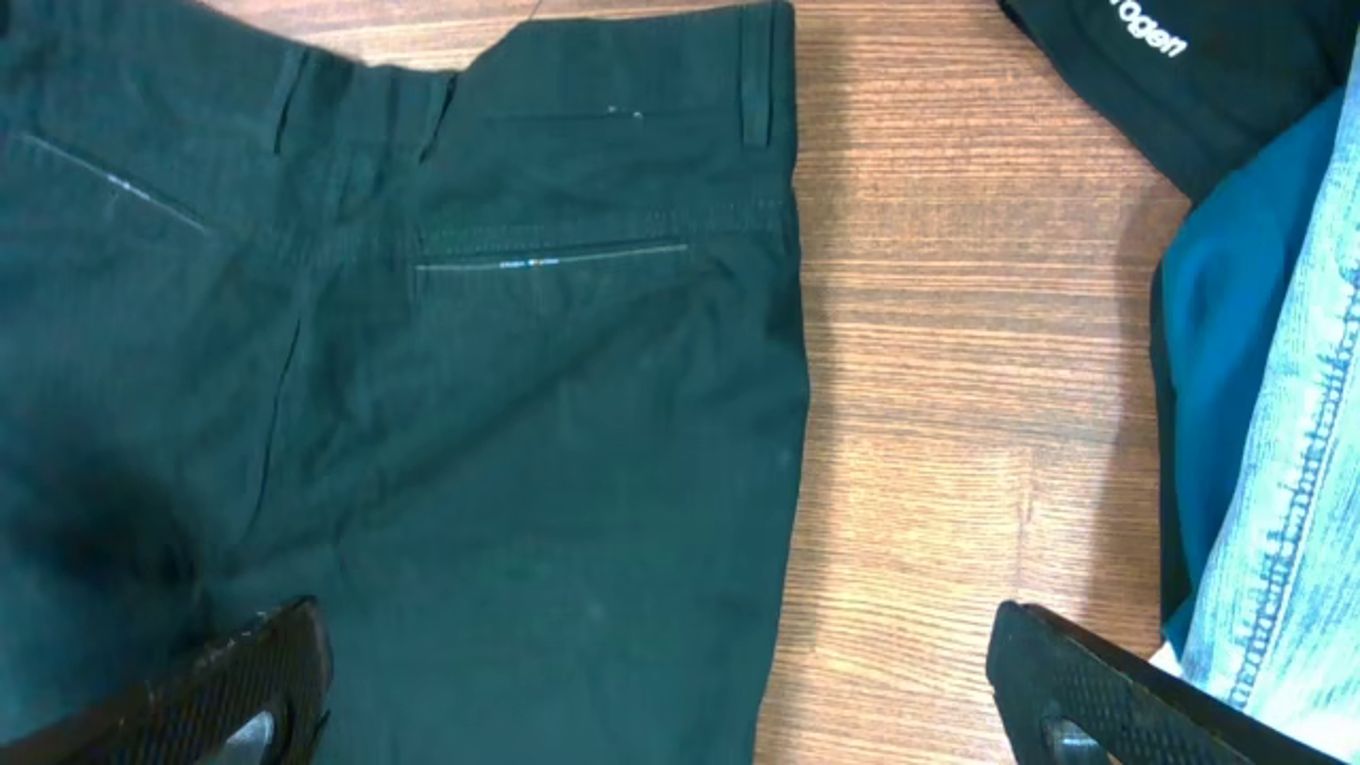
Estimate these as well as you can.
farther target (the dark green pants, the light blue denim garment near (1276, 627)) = dark green pants
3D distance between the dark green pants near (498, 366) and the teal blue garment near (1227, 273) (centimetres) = 27.6
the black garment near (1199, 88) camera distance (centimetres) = 24.0
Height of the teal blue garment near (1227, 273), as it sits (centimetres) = 3.1
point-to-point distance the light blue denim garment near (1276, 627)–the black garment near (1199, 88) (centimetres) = 18.2
